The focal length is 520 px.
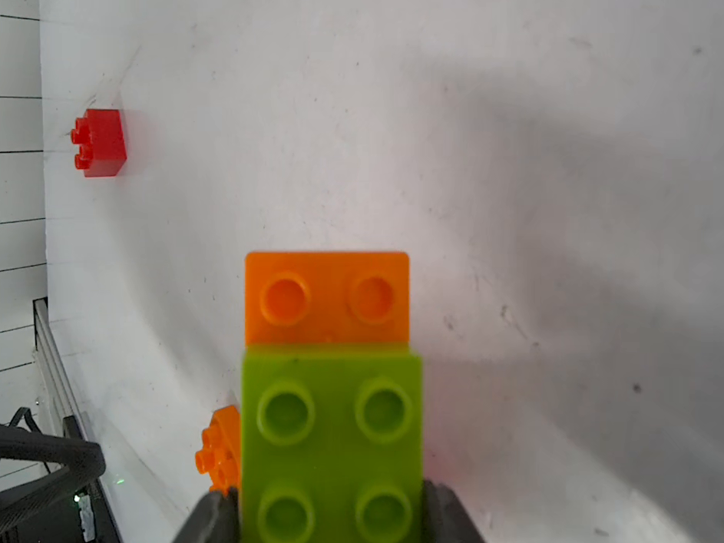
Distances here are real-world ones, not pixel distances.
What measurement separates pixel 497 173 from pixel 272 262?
54 mm

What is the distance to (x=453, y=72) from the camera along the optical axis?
0.119 metres

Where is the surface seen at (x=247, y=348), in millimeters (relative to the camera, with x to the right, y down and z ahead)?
(-21, 12, 92)

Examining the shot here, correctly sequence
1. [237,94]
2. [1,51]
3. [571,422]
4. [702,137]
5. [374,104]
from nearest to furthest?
1. [702,137]
2. [571,422]
3. [374,104]
4. [237,94]
5. [1,51]

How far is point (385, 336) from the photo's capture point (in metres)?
0.095

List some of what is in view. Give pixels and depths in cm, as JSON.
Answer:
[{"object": "flat orange brick", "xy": [324, 296], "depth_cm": 9.4}, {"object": "long lime green studded brick", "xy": [333, 521], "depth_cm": 9.0}]

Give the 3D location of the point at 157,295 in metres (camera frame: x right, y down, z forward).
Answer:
(-0.120, 0.012, 0.294)

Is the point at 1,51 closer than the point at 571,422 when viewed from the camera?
No

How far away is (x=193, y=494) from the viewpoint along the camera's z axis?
28.1 centimetres

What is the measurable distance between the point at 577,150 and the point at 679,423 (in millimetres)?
48

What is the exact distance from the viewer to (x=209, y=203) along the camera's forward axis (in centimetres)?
22.6

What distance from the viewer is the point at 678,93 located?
8.7cm

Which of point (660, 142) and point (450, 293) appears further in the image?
point (450, 293)

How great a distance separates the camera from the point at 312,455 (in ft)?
0.290

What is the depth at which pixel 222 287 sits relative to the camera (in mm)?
226

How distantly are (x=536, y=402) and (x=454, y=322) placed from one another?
0.96 inches

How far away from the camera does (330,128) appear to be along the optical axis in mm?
155

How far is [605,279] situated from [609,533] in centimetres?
4.6
